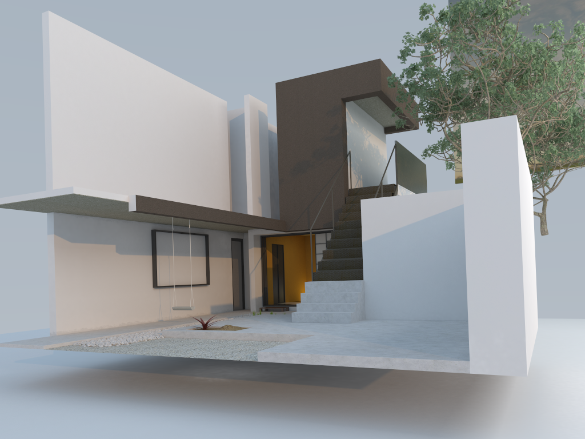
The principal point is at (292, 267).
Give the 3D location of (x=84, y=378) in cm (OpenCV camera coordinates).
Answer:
(-351, 187, 852)

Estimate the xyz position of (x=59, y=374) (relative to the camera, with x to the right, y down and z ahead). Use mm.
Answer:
(-4144, 1902, 8978)

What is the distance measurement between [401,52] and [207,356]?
6024 mm

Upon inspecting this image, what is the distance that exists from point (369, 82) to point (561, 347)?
7052 millimetres

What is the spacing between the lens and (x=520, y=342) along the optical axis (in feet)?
14.9

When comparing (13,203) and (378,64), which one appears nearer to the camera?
(13,203)

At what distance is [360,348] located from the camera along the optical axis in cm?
575

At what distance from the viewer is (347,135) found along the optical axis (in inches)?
482

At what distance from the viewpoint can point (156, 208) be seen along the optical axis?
8.50 m

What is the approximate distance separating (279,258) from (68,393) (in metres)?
8.12

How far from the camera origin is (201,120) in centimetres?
1293

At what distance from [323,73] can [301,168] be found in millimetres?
2321

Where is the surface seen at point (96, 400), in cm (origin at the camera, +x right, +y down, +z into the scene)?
(-268, 182, 689)

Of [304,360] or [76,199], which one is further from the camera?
[76,199]

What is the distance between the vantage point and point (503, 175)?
4607mm

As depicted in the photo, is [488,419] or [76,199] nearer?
[488,419]

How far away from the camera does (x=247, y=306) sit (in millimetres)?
14460

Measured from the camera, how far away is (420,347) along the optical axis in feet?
18.8

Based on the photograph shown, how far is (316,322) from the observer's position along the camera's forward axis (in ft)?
29.7

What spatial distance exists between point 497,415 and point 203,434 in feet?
10.6

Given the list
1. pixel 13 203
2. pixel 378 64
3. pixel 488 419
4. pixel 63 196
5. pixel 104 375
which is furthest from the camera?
pixel 378 64

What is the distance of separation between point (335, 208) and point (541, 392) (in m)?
6.61

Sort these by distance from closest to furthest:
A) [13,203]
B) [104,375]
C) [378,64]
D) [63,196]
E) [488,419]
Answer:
[488,419]
[63,196]
[13,203]
[104,375]
[378,64]
